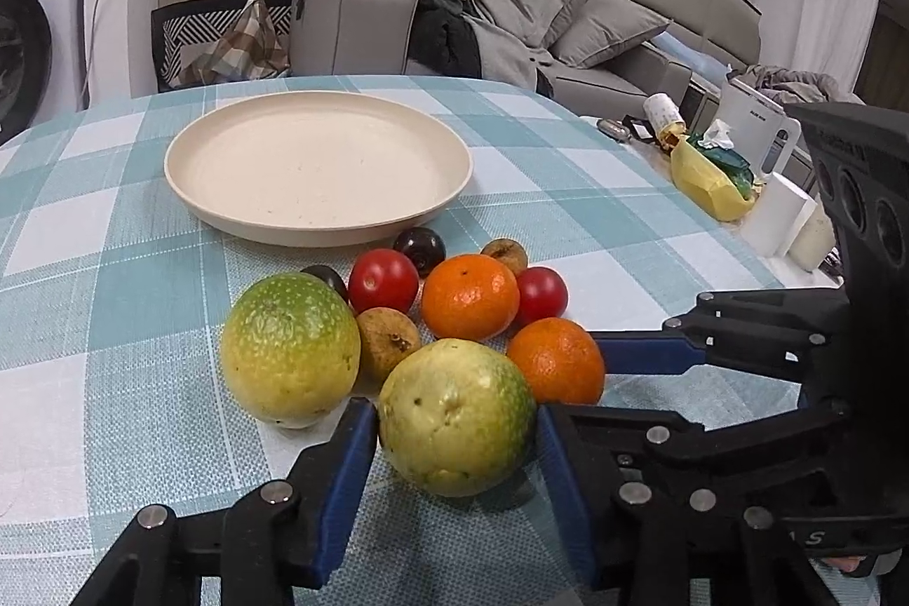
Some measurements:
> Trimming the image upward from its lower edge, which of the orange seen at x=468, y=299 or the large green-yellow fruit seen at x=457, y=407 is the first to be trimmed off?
The large green-yellow fruit
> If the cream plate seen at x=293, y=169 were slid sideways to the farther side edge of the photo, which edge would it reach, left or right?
Right
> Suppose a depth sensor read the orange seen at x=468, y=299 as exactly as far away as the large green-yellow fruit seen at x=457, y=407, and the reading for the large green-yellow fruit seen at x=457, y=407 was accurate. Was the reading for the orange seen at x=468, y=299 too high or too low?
Too low
